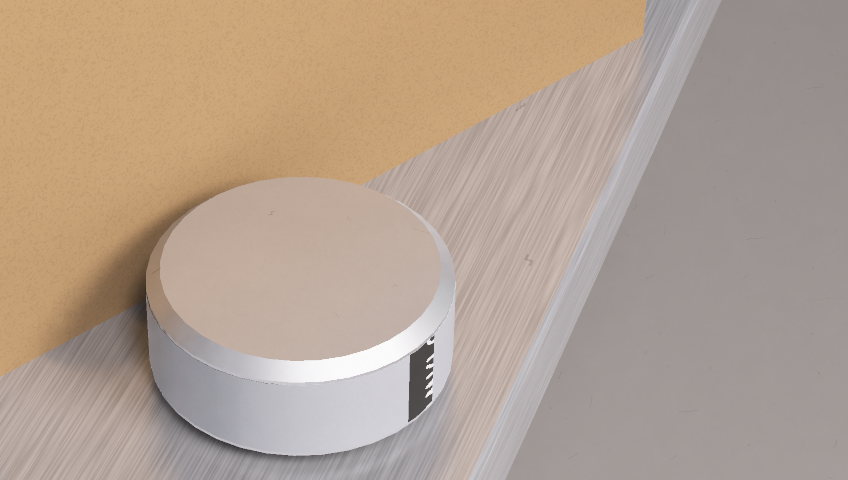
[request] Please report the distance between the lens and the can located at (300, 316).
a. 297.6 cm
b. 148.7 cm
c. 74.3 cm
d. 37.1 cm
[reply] c. 74.3 cm
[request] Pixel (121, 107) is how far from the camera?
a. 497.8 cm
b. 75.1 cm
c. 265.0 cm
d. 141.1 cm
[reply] b. 75.1 cm
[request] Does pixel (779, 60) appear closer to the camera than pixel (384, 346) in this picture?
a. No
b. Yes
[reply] a. No
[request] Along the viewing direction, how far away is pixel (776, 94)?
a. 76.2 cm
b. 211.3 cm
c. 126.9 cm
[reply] b. 211.3 cm
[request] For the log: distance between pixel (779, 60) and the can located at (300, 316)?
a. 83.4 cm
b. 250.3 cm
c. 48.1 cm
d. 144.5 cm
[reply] d. 144.5 cm
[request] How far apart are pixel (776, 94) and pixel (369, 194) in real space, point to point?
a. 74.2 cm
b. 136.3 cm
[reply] b. 136.3 cm
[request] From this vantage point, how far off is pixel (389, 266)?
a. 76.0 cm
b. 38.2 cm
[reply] a. 76.0 cm
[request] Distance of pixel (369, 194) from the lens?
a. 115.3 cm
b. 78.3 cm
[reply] b. 78.3 cm
